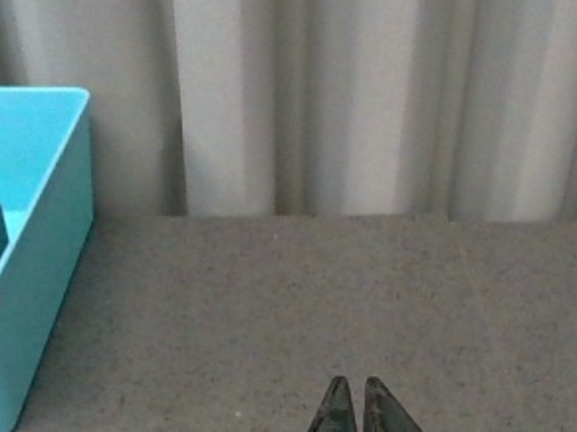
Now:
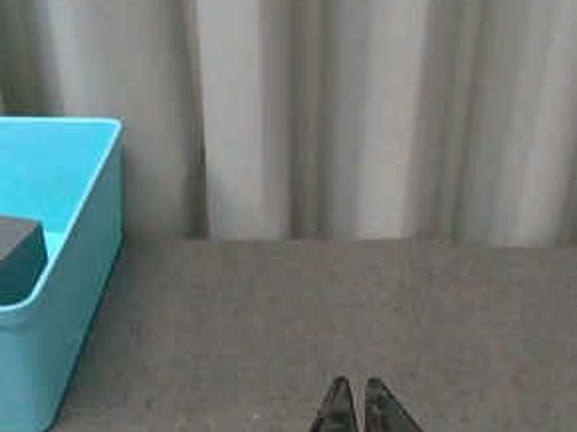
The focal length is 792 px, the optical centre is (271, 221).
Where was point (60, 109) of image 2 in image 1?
[23, 77]
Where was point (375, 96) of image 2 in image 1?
[365, 61]
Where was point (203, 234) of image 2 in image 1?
[181, 211]
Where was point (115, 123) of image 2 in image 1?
[83, 93]
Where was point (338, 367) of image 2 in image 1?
[326, 357]
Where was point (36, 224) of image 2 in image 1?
out of view
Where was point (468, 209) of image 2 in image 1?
[464, 181]
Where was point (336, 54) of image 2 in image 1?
[322, 15]
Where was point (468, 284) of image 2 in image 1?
[466, 263]
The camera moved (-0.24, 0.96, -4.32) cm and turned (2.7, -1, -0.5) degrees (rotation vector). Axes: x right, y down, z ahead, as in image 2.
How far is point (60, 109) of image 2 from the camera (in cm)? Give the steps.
Match in image 1: (23, 77)
Lens distortion: small
With the camera's turn undone = (23, 77) rotated by (-2.7, 1, 0.5) degrees = (41, 114)
Parallax in x = 41 - 60 = -19 px
Pixels from centre = 41 - 271 = -230 px
Depth = (focal length · move right - pixels from centre · move ahead) / parallax = (792 · (-0.24) - (-230) · (-4.32)) / (-19) = (-190.08 - 993.6) / (-19) = -1183.68 / (-19) = 62.3 cm
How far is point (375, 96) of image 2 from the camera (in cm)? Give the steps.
Match in image 1: (365, 61)
Lens distortion: small
With the camera's turn undone = (365, 61) rotated by (-2.7, 1, 0.5) degrees = (379, 100)
Parallax in x = 379 - 375 = 4 px, too small to triangulate
Estimated depth ≈ 60.0 cm
